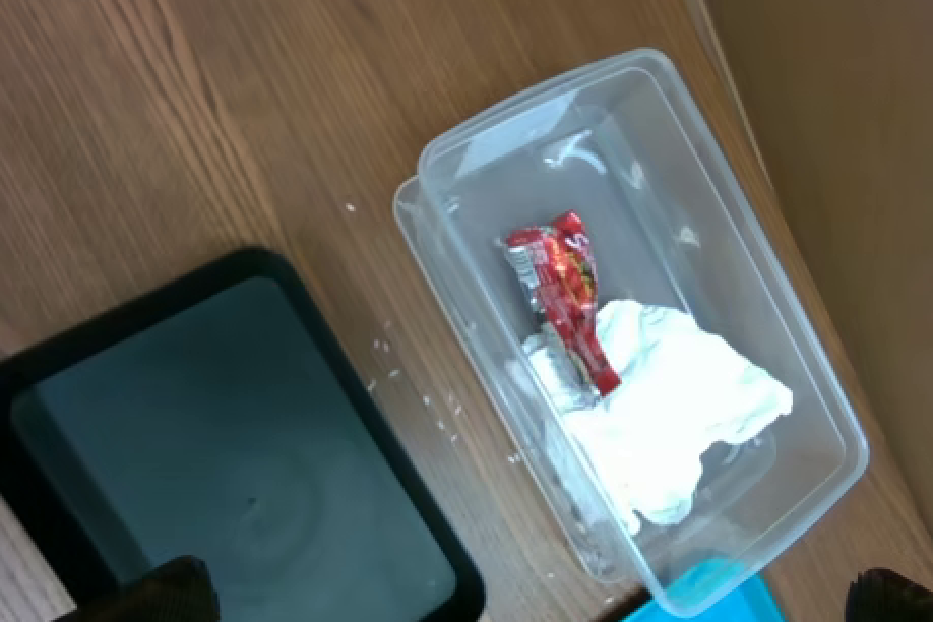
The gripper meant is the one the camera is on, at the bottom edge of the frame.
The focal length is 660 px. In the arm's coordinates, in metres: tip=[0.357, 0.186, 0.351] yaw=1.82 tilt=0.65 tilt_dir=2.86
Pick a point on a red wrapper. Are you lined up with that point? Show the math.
Red wrapper: at (547, 251)
Going straight down, the gripper lands at: (335, 463)
Gap right in the image ≈ 0.137 m
Gap up in the image ≈ 0.148 m
Image right, in the arm's axes = (cos(yaw), sin(yaw)) = (cos(1.82), sin(1.82)) = (-0.247, 0.969)
Image up, in the arm's axes = (-sin(yaw), cos(yaw)) = (-0.969, -0.247)
Move = gap right × image right + gap up × image up = 0.137 × (-0.247, 0.969) + 0.148 × (-0.969, -0.247) = (-0.177, 0.096) m
New position = tip + move = (0.357, 0.186) + (-0.177, 0.096) = (0.180, 0.282) m
Distance to move = √((-0.177)² + 0.096²) = 0.201 m
Lined up (within 0.02 m)? 0.201 ≥ 0.02, so no
